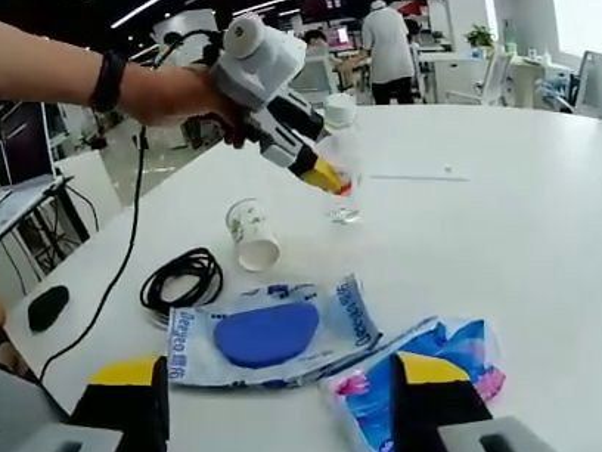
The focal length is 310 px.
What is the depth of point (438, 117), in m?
0.79
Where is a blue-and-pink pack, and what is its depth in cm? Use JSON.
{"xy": [366, 411], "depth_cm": 19.5}
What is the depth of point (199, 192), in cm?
68.0
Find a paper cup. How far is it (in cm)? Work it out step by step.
Pixel: (253, 232)
Edge pixels: (241, 202), (263, 269)
Size in the image = √((263 − 241)² + (269 − 202)²) = 71 px
True size ≈ 9.5 cm
Depth = focal length × true size / size in the image = 310 × 9.5 / 71 = 41.5 cm
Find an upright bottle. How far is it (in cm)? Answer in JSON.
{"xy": [343, 158], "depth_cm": 31.7}
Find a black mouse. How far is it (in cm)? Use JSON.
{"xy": [49, 306], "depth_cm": 40.5}
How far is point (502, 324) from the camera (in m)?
0.23
